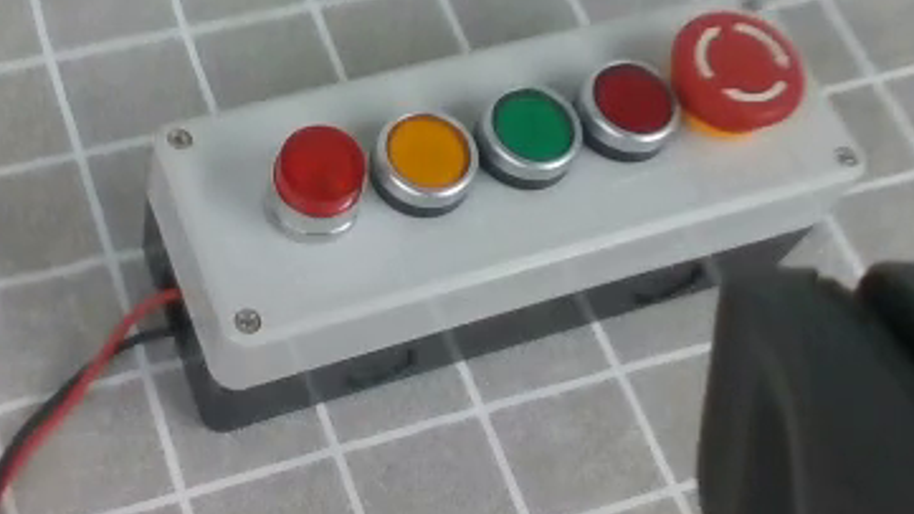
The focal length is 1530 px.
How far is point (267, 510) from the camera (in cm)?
45.1
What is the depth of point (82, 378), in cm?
46.6
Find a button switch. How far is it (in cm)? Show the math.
Position in the image: (629, 105)
Edges: (614, 63), (642, 158)
Apparent size = √((642 - 614)² + (158 - 63)²) = 99 px
True size ≈ 2.9 cm
Distance = focal length × true size / apparent size = 1530 × 2.9 / 99 = 44.8 cm
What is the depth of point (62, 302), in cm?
48.6
